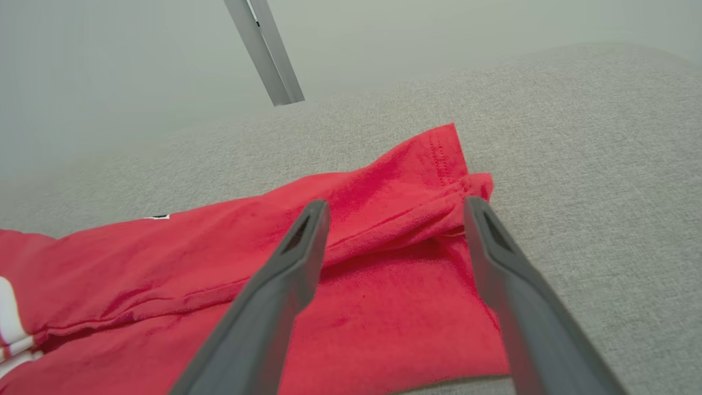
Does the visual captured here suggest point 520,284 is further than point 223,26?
No

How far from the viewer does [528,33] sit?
64.3 cm

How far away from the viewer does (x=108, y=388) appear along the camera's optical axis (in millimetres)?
189

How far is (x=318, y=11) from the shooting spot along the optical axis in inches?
25.04

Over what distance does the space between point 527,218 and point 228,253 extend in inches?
7.45

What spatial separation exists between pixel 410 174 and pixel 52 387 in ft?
0.766

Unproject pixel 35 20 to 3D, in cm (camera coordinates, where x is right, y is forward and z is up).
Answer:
(-62.1, 67.1, 34.6)

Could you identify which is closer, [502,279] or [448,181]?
[502,279]

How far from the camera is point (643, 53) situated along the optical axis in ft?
1.081

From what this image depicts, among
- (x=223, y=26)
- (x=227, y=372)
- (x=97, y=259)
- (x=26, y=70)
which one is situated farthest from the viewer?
(x=26, y=70)

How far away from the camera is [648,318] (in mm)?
145

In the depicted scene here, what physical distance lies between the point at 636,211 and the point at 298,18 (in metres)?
0.641

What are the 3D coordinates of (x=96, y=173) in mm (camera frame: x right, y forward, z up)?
(-296, 414, 29)

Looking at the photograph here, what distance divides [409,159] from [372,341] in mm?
111

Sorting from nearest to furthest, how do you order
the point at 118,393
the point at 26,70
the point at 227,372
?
the point at 227,372 < the point at 118,393 < the point at 26,70

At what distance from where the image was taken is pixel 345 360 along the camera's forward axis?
0.167 meters

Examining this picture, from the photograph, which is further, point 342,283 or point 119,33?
point 119,33

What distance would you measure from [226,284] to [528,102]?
11.26 inches

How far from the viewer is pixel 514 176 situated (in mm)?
226

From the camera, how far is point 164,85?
0.756 m

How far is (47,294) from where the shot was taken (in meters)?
0.225

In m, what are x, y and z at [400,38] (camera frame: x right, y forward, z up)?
(0.100, 0.662, 0.321)

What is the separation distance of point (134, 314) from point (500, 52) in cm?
73.8
